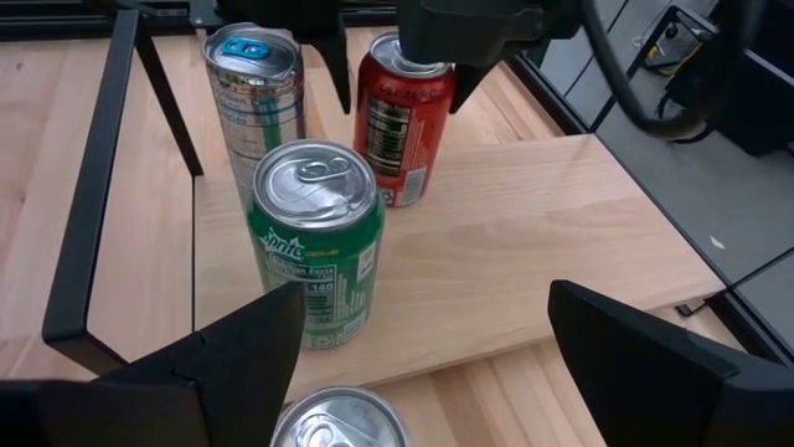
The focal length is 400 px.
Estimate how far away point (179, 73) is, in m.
0.490
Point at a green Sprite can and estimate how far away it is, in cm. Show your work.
Position in the image: (315, 248)
Edge pixels: (251, 235), (379, 253)
Span in the image = √((379 - 251)² + (253 - 235)²) = 129 px
Physical span ≈ 5.9 cm
Depth = focal length × physical span / span in the image = 400 × 5.9 / 129 = 18.3 cm
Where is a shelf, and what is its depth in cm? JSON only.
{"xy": [534, 236], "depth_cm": 34.0}
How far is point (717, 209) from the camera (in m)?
1.707
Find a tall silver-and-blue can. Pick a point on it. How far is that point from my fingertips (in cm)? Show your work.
Where the fingertips would meet: pixel (433, 295), depth ≈ 10.9 cm
Tall silver-and-blue can: pixel (258, 106), depth ≈ 22.2 cm
Ahead = object depth - fingertip depth = 22.2 - 10.9 = 11.3 cm
Right of the fingertips ≈ -8.5 cm
Down from the fingertips ≈ -8.5 cm
Total distance = √(ahead² + right² + down²) = √(11.3² + (-8.5)² + (-8.5)²) = 16.5 cm
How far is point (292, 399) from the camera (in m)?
0.239
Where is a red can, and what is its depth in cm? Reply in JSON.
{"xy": [403, 118], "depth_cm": 26.0}
